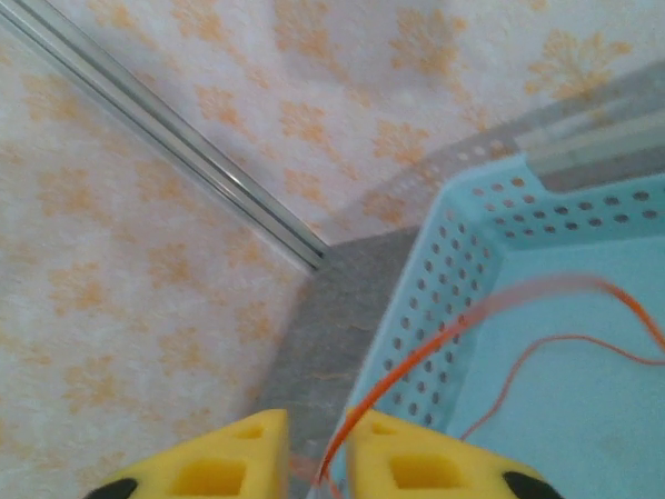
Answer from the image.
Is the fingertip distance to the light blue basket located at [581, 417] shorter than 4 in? No
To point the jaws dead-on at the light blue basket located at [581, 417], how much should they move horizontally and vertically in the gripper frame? Right by 5.7 in / down by 4.2 in
